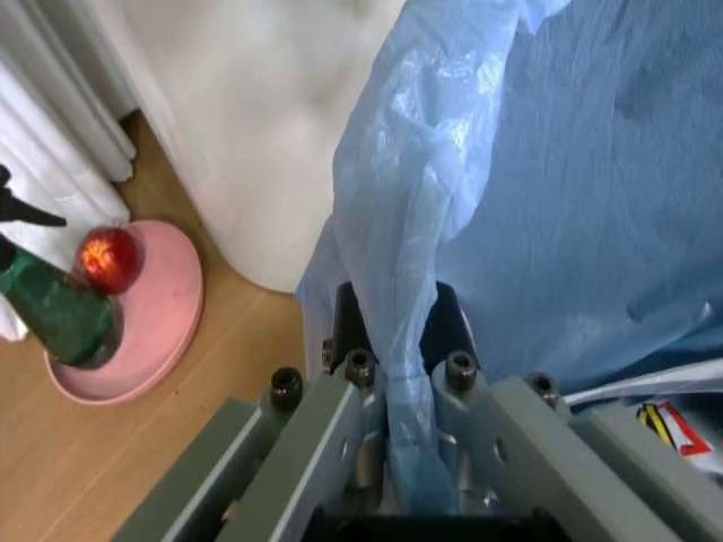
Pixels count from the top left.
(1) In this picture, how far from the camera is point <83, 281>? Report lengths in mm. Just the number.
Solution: 445
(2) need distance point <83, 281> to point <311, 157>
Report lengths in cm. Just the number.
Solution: 32.4
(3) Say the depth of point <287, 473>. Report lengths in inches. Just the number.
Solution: 2.6
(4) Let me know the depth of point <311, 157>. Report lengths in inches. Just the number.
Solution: 13.6
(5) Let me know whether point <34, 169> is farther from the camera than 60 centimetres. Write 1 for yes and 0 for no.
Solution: 0
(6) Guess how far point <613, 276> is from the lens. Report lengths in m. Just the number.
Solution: 0.202
